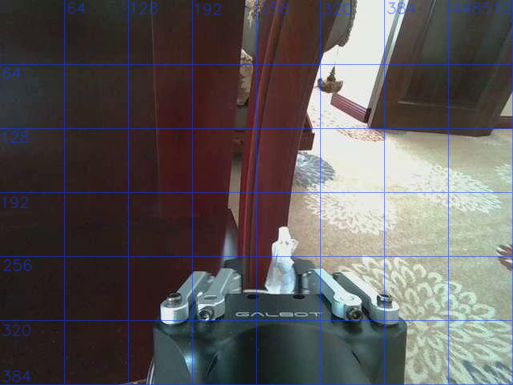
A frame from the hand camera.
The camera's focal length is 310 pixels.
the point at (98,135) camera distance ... 67.6 cm.
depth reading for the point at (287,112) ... 37.7 cm.
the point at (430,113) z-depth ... 189.5 cm.
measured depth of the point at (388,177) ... 134.9 cm.
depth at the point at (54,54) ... 58.3 cm.
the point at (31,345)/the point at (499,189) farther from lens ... The point at (499,189).
